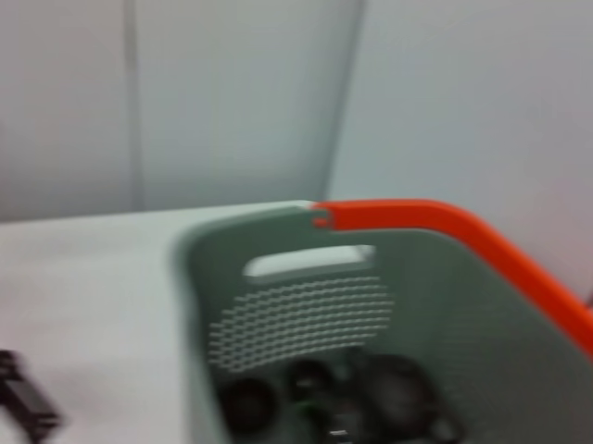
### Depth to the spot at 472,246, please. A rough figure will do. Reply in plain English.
Along the camera's viewing axis, the spot at 472,246 is 46 cm out.

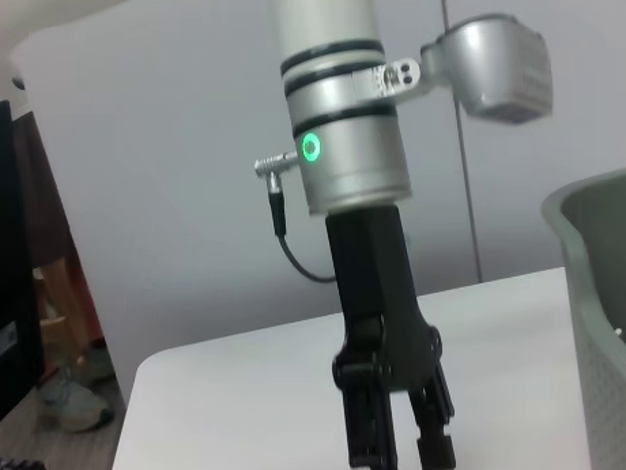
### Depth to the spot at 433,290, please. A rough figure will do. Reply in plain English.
Along the camera's viewing axis, the spot at 433,290 is 84 cm out.

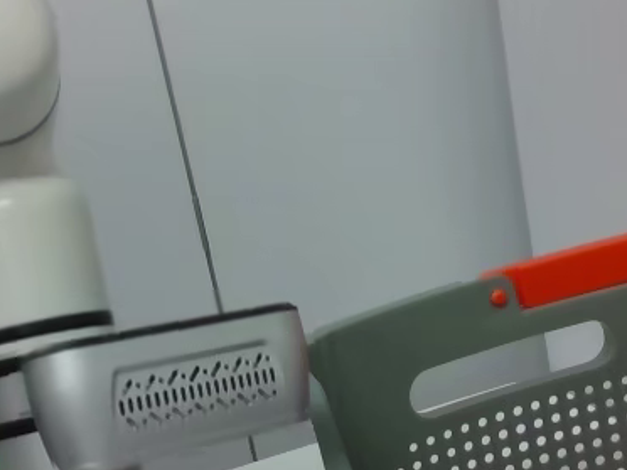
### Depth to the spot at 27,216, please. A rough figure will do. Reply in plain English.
Along the camera's viewing axis, the spot at 27,216 is 41 cm out.

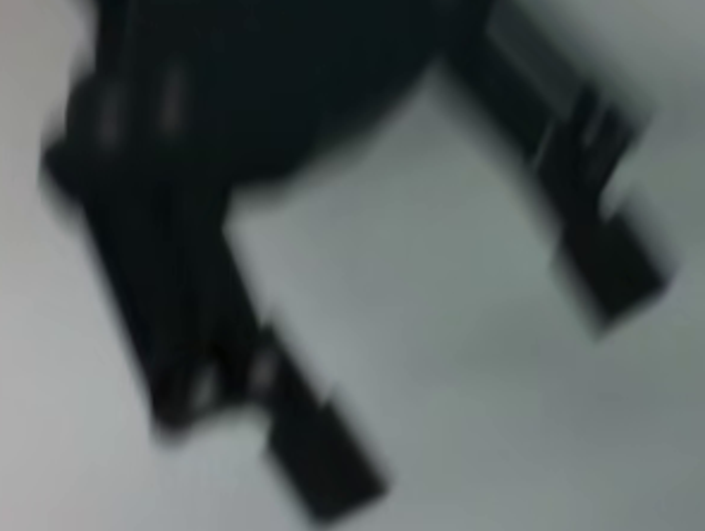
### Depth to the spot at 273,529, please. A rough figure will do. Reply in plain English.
Along the camera's viewing axis, the spot at 273,529 is 33 cm out.

